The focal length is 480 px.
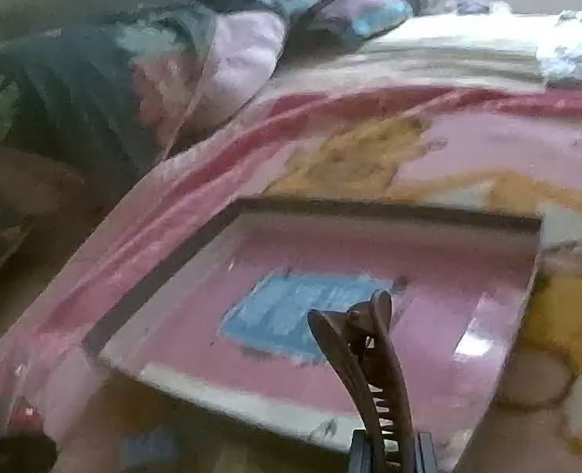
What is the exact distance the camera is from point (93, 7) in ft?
5.146

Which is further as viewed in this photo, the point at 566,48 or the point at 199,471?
the point at 566,48

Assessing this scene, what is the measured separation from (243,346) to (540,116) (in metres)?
0.492

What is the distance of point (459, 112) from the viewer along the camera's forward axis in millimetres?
637

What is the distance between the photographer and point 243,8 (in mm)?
1113

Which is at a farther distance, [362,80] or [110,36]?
[362,80]

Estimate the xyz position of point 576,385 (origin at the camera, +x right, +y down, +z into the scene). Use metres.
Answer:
(0.166, 0.083, 0.234)

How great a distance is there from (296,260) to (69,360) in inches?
9.39

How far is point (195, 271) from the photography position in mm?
451

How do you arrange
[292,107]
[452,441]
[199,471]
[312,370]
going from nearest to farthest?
[452,441] < [199,471] < [312,370] < [292,107]

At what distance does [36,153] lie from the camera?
1.918ft

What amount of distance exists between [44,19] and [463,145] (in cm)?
154.6

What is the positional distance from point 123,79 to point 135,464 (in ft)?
1.774

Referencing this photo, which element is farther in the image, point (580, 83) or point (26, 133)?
point (580, 83)

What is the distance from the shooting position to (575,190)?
407 millimetres

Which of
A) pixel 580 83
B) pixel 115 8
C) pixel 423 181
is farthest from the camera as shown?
pixel 115 8

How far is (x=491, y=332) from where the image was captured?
0.286m

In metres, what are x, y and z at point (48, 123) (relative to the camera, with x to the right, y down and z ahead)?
(-0.322, -0.159, 0.564)

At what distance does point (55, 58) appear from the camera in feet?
1.888

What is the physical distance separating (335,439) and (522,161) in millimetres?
377

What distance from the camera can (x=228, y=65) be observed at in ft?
2.826

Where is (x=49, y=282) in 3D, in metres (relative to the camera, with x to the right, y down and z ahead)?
(-0.340, 0.047, 0.609)

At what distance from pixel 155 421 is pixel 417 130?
48.5 centimetres
